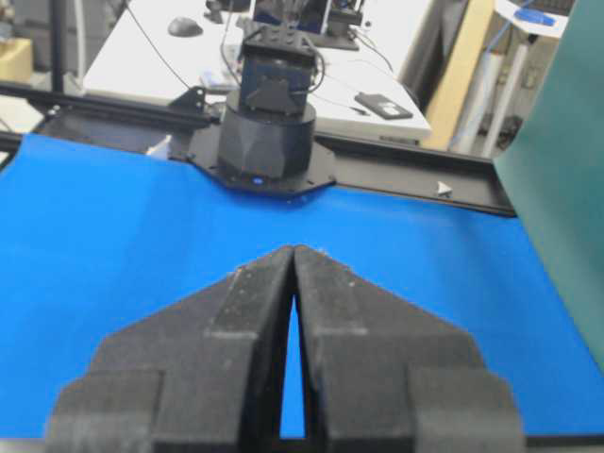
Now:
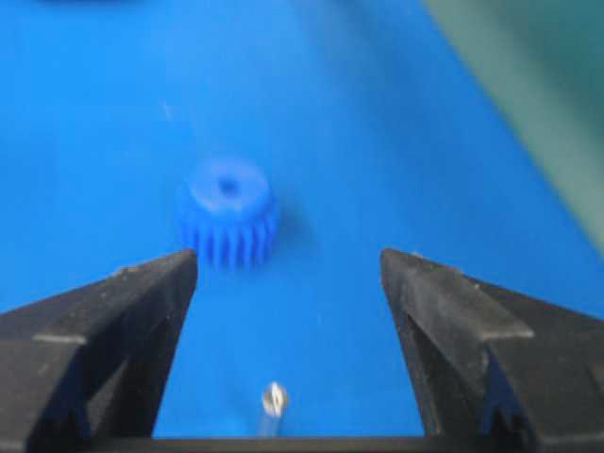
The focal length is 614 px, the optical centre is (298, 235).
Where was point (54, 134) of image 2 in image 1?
hidden
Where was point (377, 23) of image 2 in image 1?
[499, 266]
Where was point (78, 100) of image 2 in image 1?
hidden
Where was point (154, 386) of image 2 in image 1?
on the gripper
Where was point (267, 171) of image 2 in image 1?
hidden
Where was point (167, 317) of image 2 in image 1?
on the gripper
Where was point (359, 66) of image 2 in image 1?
[481, 301]
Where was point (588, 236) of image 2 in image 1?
out of view
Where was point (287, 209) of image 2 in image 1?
hidden
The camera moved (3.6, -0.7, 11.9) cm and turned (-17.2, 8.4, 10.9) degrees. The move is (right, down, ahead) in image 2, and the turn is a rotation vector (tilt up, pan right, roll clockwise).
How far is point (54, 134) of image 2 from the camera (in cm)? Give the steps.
In image 1: hidden, so can't triangulate
Depth by eye ≈ 45.0 cm
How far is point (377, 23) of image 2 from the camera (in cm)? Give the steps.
In image 1: (499, 266)
Lens distortion: small
Corrected for the turn = (499, 266) rotated by (17.2, -8.4, -10.9) degrees = (393, 51)
Shift in y = 51 - 23 = 28 px
Pixels from centre = 51 - 235 = -184 px
Depth = (focal length × move down - pixels from centre × move ahead) / shift = (614 × (-0.7) - (-184) × 11.9) / 28 = (-429.8 - (-2189.6)) / 28 = 1759.8 / 28 = 62.9 cm
